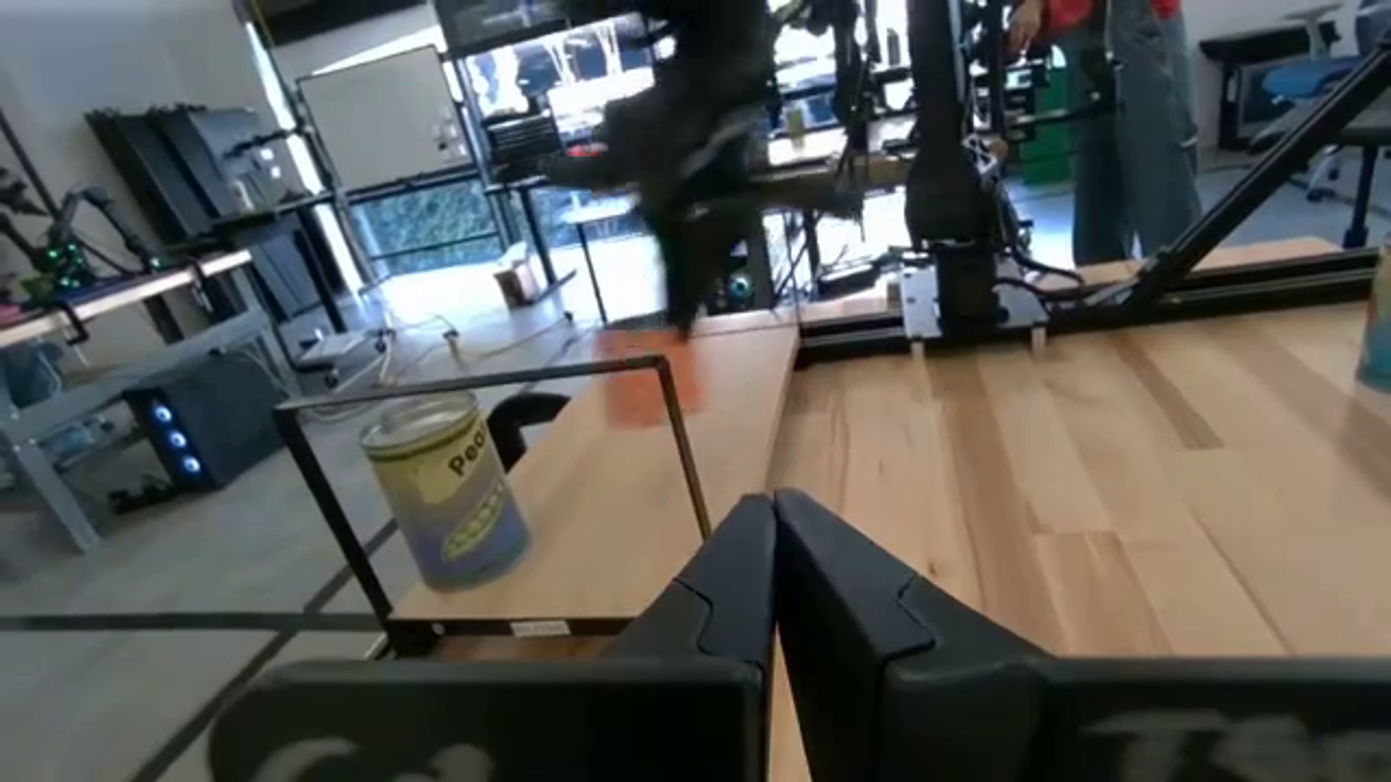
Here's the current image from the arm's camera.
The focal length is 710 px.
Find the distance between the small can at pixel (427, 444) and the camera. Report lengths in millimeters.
approximately 374 millimeters

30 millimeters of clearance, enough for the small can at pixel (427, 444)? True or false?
false

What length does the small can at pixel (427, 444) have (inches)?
approximately 4.3 inches

